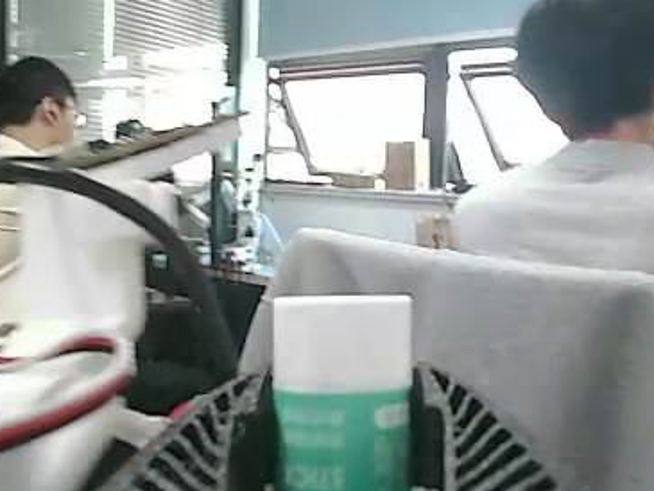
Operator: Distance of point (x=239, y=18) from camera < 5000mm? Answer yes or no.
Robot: Yes.
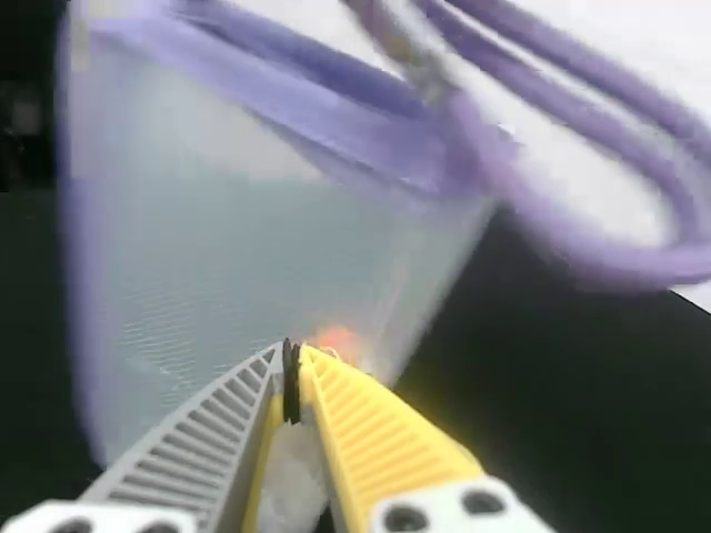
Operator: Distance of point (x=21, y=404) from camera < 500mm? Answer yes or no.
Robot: Yes.
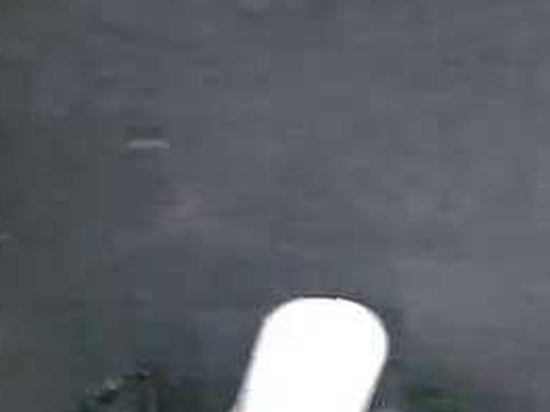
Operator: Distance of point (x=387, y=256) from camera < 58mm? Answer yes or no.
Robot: No.
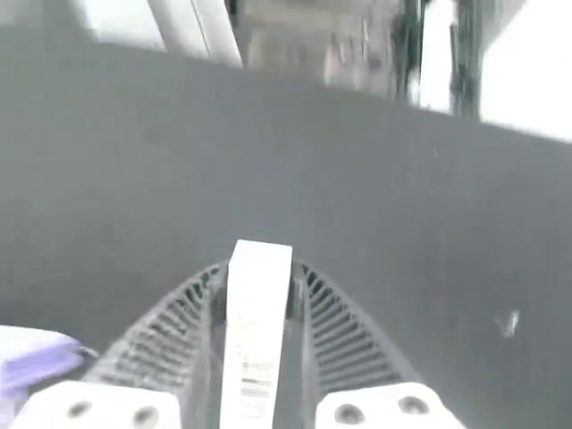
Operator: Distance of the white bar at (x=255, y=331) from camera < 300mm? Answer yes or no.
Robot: Yes.
